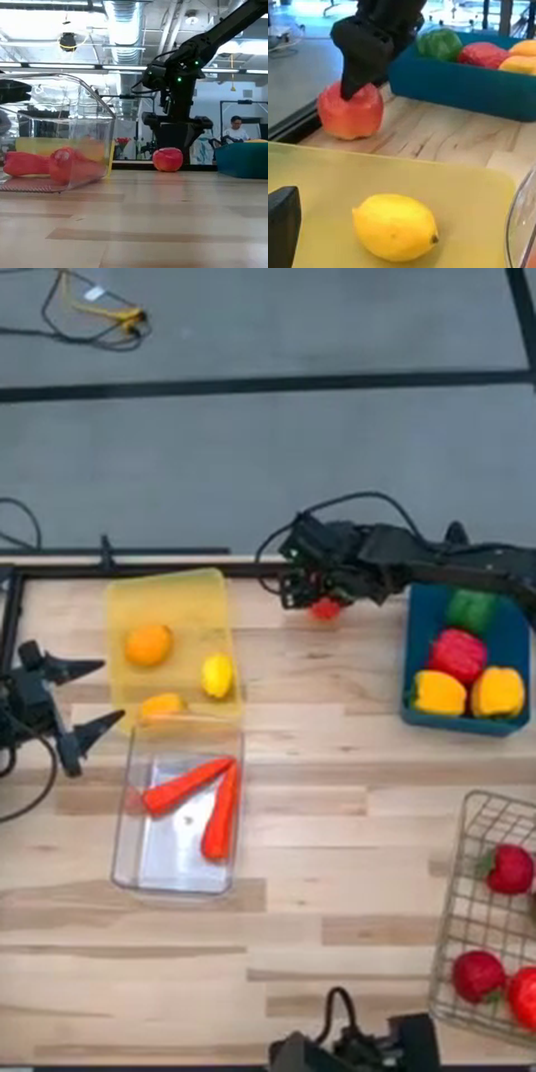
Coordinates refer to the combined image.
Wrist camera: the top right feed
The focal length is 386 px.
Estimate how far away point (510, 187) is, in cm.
26.8
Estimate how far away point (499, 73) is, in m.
0.490
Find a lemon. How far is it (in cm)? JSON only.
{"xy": [396, 227], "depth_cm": 27.3}
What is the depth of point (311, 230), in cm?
33.3
